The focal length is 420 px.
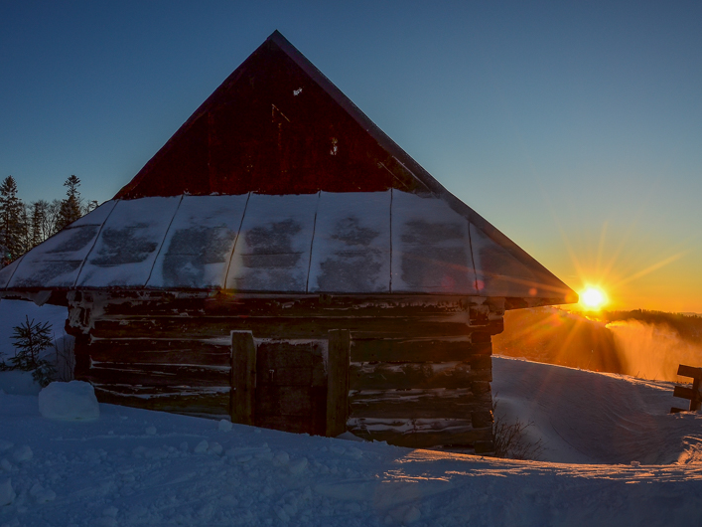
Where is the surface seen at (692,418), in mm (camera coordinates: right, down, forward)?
(6620, 2990, 7982)

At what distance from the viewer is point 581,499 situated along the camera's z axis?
2.70 metres

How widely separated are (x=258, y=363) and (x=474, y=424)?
2939mm

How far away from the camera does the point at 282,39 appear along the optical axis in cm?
699

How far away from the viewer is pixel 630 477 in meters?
2.99

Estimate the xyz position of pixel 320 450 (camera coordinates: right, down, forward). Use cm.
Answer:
(-27, 164, 365)

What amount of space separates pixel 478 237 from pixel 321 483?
3838mm

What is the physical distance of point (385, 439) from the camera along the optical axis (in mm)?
5424

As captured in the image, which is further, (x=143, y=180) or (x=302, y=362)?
(x=143, y=180)

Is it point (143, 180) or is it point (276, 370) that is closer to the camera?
point (276, 370)

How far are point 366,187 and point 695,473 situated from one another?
15.8 ft

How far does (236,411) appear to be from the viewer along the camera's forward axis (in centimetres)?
558

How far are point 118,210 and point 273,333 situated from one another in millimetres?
3372

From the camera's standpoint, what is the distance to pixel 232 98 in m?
6.91

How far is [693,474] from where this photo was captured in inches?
119

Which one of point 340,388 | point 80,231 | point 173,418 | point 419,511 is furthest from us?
point 80,231

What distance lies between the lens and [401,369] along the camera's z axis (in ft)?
17.9

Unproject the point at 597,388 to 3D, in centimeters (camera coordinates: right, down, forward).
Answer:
(720, 364, 1207)

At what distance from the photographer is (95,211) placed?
6.77 metres

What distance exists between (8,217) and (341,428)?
138 feet

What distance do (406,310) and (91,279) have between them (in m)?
4.18

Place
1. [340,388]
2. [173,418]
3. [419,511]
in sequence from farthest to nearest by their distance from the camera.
[340,388], [173,418], [419,511]

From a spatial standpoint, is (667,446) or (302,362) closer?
(302,362)
